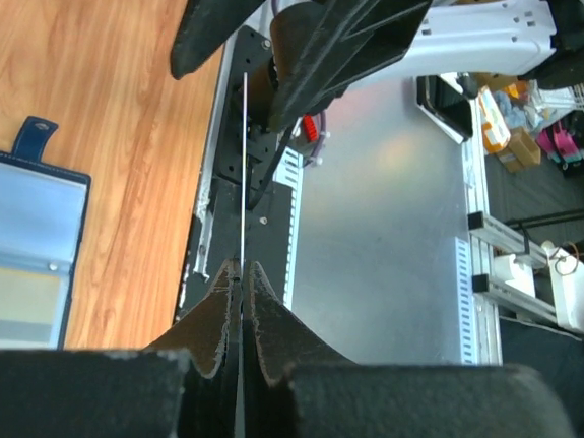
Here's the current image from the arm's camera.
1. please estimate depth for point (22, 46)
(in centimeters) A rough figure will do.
34 cm
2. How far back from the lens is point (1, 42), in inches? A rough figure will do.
13 in
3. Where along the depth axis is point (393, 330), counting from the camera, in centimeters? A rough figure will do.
58 cm
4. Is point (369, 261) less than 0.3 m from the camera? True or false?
false
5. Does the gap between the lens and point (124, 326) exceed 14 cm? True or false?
true
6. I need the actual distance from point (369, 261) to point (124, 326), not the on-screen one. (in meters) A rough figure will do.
0.33 m
